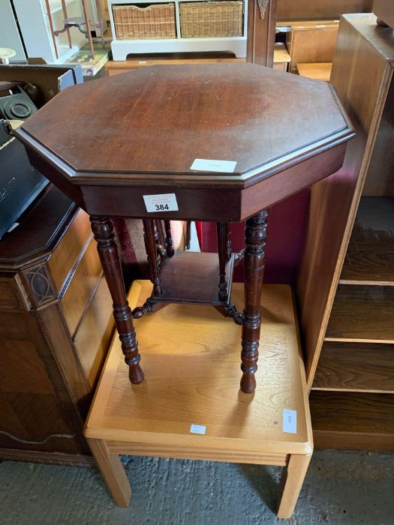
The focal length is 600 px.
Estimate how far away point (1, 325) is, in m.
1.405
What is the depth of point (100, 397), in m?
1.567
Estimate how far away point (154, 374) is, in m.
1.629
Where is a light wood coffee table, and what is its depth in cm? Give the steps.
Pixel: (206, 395)
Endpoints: (91, 406), (305, 386)
Span in pixels = sqrt((305 - 91)^2 + (406 - 386)^2) = 215 px
Actual span: about 56.2 cm
Distance from the camera = focal length * actual span / span in pixels = 600 * 56.2 / 215 = 156.8 cm
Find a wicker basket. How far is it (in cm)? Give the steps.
Pixel: (144, 21)
Endpoints: (113, 21), (174, 21)
Span in pixels = 174 - 113 = 61 px
Actual span: about 33.0 cm
Distance from the camera = focal length * actual span / span in pixels = 600 * 33.0 / 61 = 324.6 cm
